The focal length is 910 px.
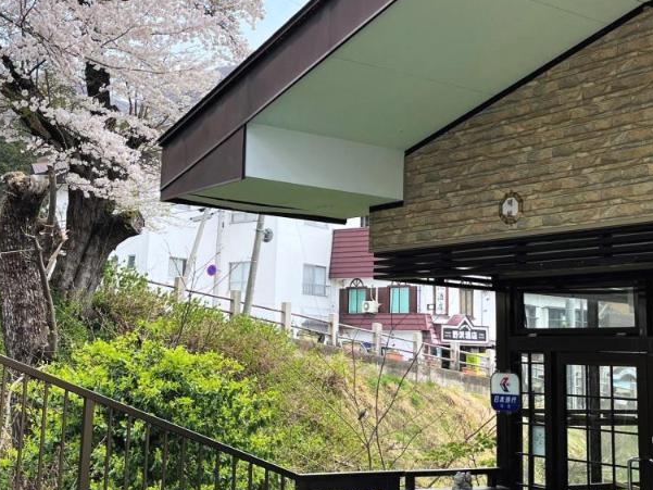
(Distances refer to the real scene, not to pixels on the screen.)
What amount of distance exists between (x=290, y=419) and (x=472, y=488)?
5.16m

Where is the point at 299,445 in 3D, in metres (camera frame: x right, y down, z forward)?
(-0.33, 2.39, 11.03)

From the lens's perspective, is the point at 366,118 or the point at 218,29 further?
the point at 218,29

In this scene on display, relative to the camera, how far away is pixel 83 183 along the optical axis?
959 centimetres

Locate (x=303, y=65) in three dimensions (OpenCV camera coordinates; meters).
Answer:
(-0.12, -0.96, 4.80)

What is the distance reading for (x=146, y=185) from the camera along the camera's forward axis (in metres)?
10.3

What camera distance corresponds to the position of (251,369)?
488 inches

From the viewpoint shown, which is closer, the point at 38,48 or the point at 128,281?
the point at 38,48

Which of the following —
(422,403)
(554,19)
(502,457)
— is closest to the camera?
(554,19)

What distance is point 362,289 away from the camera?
26365 millimetres

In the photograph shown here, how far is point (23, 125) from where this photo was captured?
10.5 metres

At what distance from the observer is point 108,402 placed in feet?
16.0

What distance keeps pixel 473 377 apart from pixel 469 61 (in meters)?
12.6

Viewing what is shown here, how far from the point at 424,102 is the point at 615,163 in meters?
1.21

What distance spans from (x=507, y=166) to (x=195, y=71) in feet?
20.6

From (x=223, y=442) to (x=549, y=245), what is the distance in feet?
7.96

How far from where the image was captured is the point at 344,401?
12723mm

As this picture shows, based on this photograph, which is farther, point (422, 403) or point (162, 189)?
point (422, 403)

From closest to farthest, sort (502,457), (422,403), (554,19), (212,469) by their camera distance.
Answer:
(554,19) < (212,469) < (502,457) < (422,403)

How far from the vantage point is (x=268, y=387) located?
12035 millimetres

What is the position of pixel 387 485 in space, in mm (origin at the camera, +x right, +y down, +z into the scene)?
(402, 1601, 6230)

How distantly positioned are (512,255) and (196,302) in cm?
782

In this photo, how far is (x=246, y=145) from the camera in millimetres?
5326
